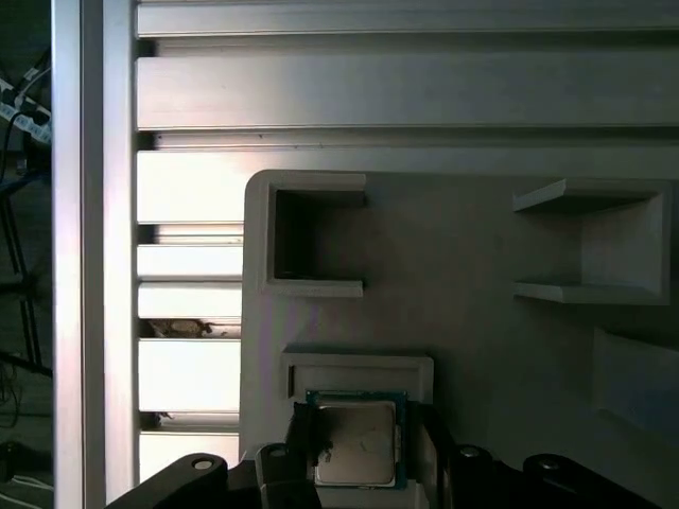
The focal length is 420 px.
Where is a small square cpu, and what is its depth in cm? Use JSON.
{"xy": [364, 423], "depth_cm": 15.2}
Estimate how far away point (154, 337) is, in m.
0.180
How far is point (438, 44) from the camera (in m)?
0.174
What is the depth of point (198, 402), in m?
0.177
